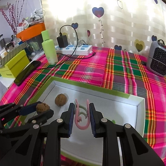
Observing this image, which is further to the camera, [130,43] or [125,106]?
[130,43]

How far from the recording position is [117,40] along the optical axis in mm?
354

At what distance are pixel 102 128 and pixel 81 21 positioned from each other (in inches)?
19.98

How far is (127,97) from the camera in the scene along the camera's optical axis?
0.486ft

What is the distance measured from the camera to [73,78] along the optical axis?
9.50 inches

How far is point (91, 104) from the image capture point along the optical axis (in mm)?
110

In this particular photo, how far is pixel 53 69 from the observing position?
0.963ft

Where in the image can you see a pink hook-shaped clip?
[81,119]

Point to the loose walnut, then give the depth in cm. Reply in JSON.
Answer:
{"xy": [61, 100], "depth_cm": 16.7}

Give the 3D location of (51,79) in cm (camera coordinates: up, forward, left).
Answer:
(1.1, 20.6, 8.7)

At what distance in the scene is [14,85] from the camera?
262 mm

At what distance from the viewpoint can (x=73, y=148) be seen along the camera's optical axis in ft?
0.359

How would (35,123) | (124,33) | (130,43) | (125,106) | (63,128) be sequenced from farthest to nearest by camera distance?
(130,43)
(124,33)
(125,106)
(35,123)
(63,128)

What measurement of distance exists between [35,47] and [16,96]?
1.232 feet

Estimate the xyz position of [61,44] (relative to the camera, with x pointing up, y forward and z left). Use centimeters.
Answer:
(20.0, 36.8, 11.1)

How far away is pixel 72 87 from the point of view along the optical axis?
20.2cm

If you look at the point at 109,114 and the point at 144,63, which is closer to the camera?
the point at 109,114

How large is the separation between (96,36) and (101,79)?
0.999ft

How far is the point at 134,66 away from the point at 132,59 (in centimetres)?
5.5
